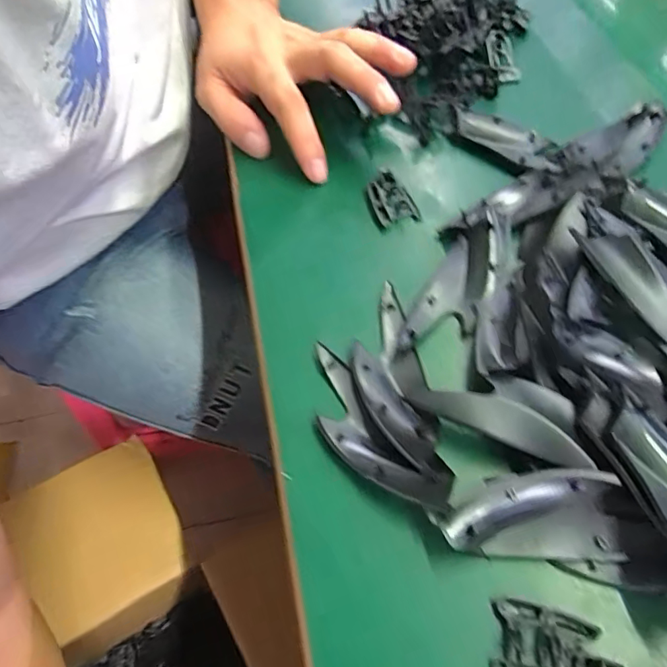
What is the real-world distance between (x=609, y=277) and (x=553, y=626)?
15.5 centimetres

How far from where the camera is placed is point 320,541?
0.724 ft

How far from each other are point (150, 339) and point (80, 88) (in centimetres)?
22.3

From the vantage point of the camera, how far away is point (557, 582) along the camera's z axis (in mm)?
200

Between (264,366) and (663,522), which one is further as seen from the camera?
(264,366)

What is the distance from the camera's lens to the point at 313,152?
33.2cm

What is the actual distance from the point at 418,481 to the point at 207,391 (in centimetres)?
27.3

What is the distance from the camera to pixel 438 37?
1.188ft

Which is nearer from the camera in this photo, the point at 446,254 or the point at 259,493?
the point at 446,254

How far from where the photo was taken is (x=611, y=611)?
0.194 meters

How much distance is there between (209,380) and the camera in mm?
442

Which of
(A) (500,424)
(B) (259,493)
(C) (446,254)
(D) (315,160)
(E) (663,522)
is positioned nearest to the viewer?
(E) (663,522)

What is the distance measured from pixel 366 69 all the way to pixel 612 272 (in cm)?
18.7

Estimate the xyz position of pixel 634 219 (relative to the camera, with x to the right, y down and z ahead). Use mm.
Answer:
(162, -61, 278)

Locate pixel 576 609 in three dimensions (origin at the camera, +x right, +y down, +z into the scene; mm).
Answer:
(95, 108, 195)

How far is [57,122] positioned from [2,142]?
0.119ft

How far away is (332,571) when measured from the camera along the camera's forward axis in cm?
21.4

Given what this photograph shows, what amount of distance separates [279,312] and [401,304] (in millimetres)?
70

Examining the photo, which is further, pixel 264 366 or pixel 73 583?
pixel 73 583

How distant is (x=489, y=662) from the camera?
189 mm

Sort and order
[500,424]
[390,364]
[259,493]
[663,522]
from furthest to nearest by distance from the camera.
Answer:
[259,493], [390,364], [500,424], [663,522]

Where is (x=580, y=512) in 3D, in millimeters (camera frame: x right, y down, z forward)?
(101, 73, 206)

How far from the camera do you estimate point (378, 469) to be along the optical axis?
22.3 centimetres
